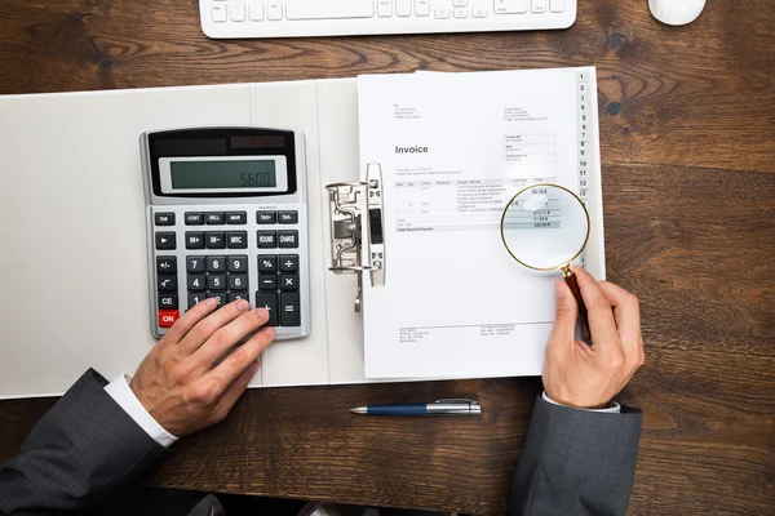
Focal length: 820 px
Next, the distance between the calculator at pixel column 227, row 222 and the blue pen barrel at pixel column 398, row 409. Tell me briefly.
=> That's roughly 24.9 centimeters.
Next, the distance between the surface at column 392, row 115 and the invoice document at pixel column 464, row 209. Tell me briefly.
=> That's roughly 11.5 centimeters.
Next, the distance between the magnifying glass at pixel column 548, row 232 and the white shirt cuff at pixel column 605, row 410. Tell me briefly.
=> That's roughly 17.7 centimeters.
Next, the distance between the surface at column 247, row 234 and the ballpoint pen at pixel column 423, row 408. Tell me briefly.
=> That's roughly 24.4 centimeters.
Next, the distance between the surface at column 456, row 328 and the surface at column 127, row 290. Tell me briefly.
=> That's roughly 32.9 centimeters.
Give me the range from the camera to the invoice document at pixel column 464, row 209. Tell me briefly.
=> Depth: 78.6 centimeters.
